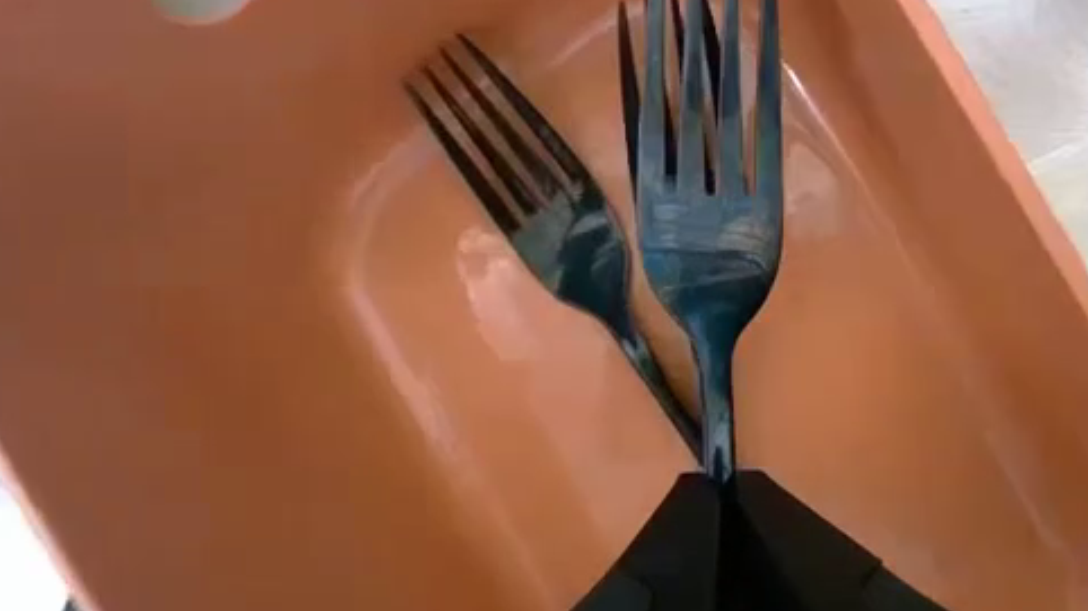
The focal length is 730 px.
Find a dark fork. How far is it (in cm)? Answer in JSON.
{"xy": [556, 219], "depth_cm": 15.9}
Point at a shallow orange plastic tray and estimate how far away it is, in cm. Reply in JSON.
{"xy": [339, 449], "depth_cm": 15.8}
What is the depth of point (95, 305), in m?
0.12
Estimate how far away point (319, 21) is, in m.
0.13
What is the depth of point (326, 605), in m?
0.14
